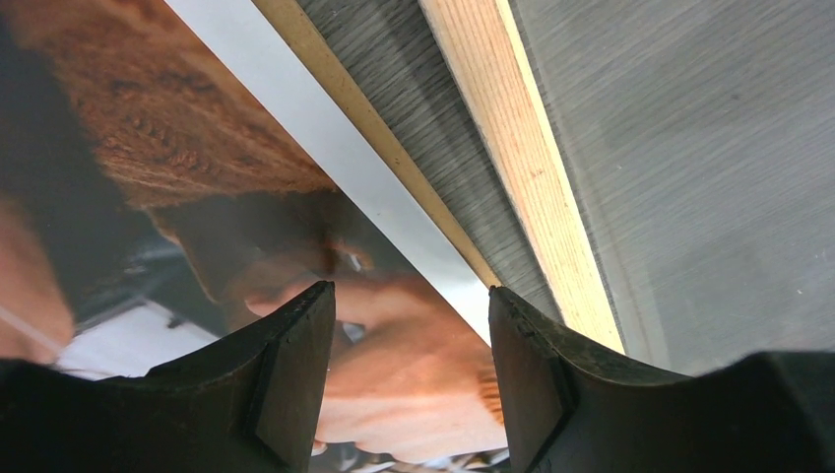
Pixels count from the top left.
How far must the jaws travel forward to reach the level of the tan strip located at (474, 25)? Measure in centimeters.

2.7 centimeters

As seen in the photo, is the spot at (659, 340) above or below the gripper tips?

below

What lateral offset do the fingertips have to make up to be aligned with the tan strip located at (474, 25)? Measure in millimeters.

right 17 millimeters

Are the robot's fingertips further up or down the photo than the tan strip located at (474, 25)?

down

